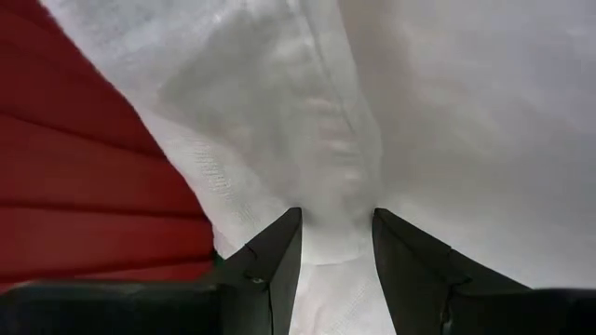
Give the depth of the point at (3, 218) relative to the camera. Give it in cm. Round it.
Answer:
10
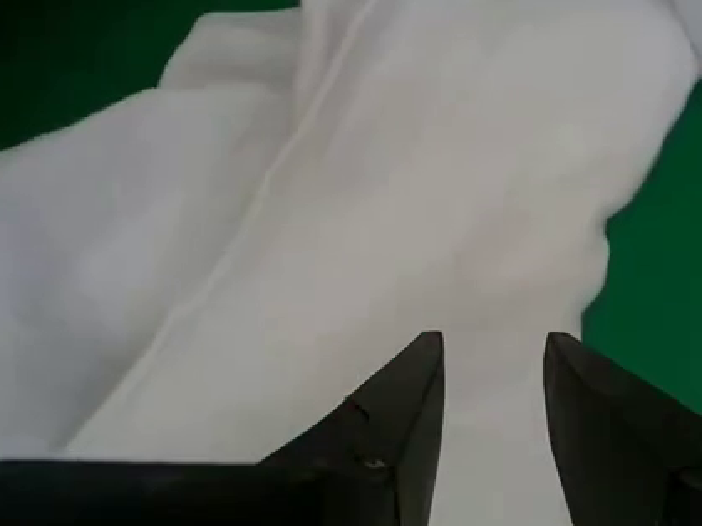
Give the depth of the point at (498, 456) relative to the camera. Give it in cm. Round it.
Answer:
22
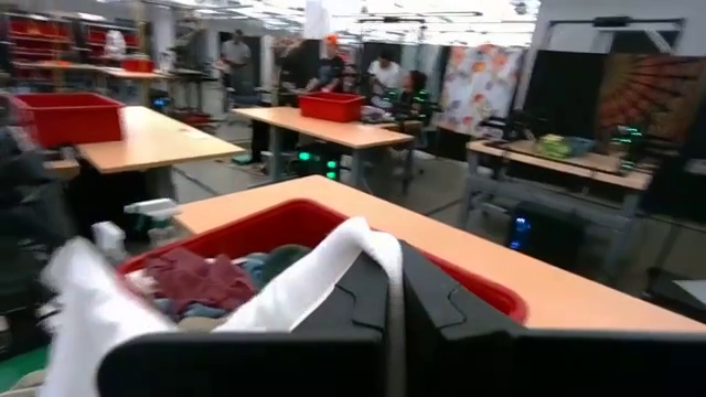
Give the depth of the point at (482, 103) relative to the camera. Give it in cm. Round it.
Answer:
492
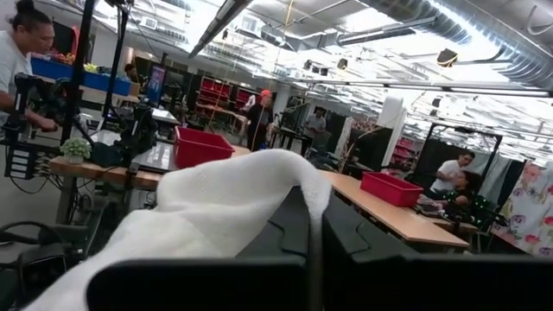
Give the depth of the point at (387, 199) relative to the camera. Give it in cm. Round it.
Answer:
302
